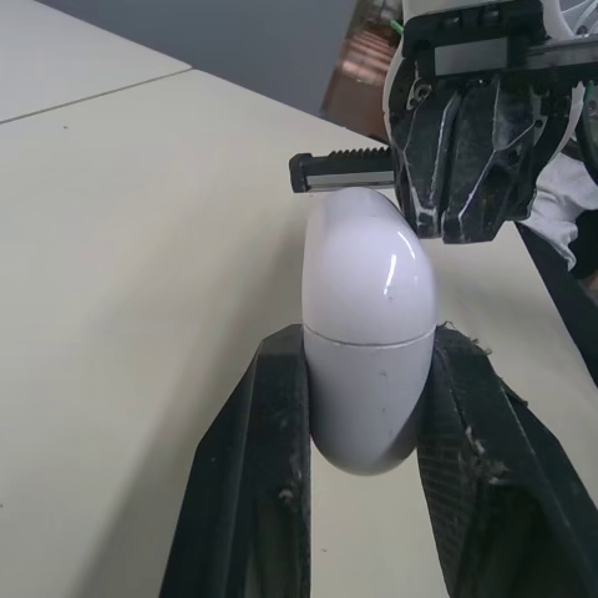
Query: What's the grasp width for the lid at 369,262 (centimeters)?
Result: 2.0
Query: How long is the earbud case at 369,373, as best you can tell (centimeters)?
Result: 4.8
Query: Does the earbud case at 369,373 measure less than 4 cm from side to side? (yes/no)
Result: Yes.
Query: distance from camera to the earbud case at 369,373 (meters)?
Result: 0.069
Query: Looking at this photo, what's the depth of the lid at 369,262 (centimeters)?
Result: 7.0
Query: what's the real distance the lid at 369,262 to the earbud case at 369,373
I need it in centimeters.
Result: 1.6
